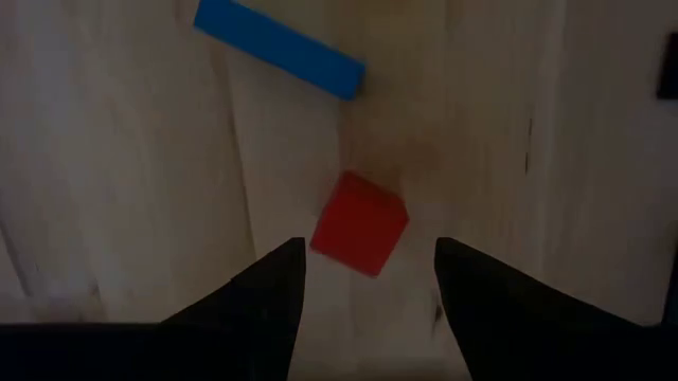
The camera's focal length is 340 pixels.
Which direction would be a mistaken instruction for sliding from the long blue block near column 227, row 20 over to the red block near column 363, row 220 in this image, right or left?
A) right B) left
B) left

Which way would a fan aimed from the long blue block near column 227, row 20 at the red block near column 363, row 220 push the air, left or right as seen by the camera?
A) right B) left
A) right

